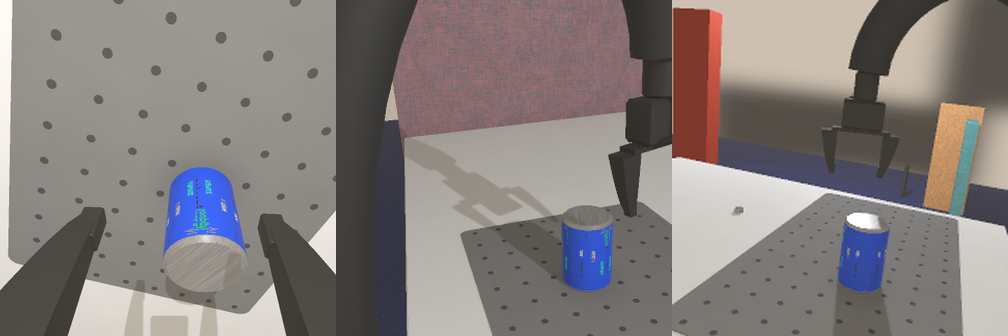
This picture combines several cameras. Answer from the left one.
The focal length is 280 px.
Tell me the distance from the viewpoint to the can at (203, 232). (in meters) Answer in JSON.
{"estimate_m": 0.229}
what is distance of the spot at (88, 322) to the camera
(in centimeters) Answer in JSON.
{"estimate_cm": 51.2}
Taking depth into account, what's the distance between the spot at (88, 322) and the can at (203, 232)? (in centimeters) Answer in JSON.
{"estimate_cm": 39.8}
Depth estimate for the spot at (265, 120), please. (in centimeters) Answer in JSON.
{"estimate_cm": 28.2}
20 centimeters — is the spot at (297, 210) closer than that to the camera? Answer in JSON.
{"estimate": false}
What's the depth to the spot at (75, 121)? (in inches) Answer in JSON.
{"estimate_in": 11.7}
